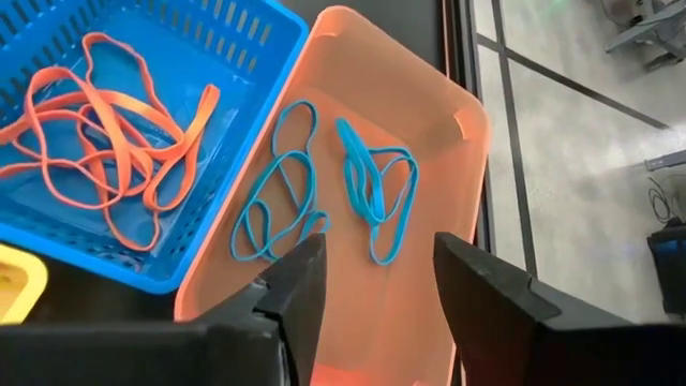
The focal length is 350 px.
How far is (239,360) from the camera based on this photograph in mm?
43

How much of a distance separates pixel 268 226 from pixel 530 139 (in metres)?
1.919

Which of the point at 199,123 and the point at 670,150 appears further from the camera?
the point at 670,150

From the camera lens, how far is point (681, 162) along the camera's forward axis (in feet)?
7.238

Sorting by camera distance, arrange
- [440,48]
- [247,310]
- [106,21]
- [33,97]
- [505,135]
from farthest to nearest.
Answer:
[505,135]
[440,48]
[106,21]
[33,97]
[247,310]

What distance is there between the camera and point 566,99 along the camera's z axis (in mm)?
2092

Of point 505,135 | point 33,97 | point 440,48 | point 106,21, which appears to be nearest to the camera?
point 33,97

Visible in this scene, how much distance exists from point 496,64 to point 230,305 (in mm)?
2105

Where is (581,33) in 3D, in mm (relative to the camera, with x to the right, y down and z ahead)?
(1692, -1119, 2429)

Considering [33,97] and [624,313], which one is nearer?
[33,97]

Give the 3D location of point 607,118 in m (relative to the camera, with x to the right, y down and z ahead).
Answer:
(1.737, -0.484, 2.253)

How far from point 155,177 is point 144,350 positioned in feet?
0.527

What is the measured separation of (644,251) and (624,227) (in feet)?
0.644

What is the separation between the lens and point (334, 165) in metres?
0.239

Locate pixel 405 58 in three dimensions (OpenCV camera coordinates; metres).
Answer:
(0.039, -0.082, 0.212)

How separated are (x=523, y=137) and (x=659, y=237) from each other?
108.9 centimetres

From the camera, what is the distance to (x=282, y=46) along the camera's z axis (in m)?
0.200

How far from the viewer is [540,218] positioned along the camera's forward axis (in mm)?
1659

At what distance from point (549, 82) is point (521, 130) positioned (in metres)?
0.529

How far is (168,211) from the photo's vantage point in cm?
18.2

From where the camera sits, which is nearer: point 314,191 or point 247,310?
point 247,310

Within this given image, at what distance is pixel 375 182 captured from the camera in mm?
239

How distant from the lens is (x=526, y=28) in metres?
2.109
